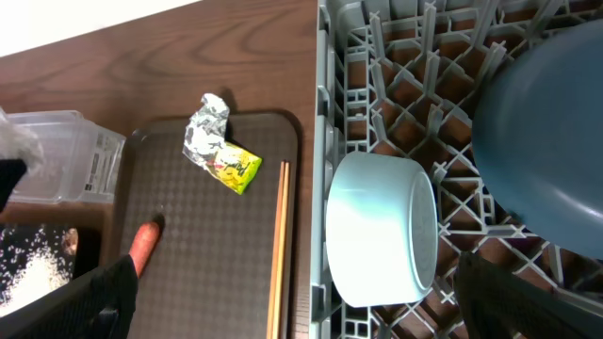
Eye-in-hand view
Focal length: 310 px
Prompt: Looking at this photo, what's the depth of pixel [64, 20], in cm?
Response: about 57.6 cm

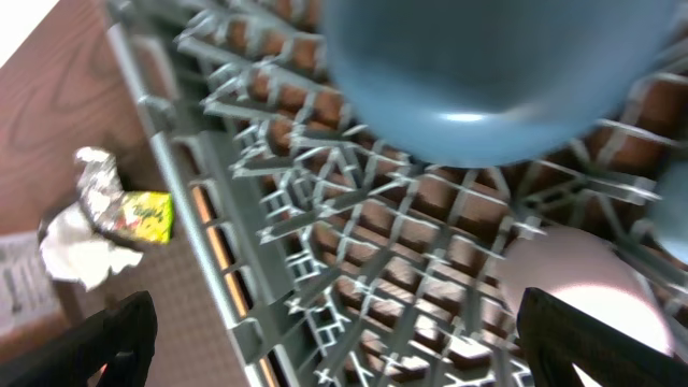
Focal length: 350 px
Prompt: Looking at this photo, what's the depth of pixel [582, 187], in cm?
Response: about 24.1 cm

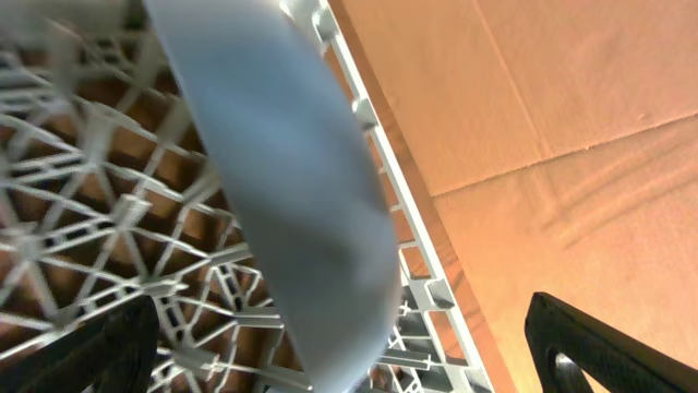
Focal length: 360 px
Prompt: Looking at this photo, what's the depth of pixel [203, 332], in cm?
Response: about 27.5 cm

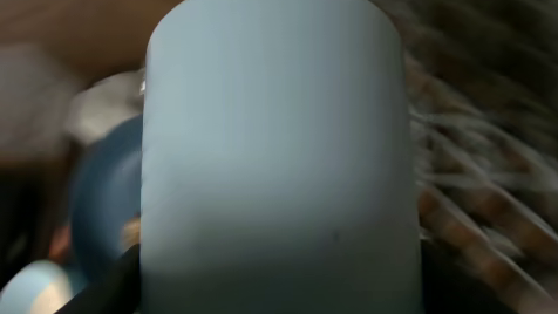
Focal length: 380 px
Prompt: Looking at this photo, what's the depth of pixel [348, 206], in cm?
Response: about 7.2 cm

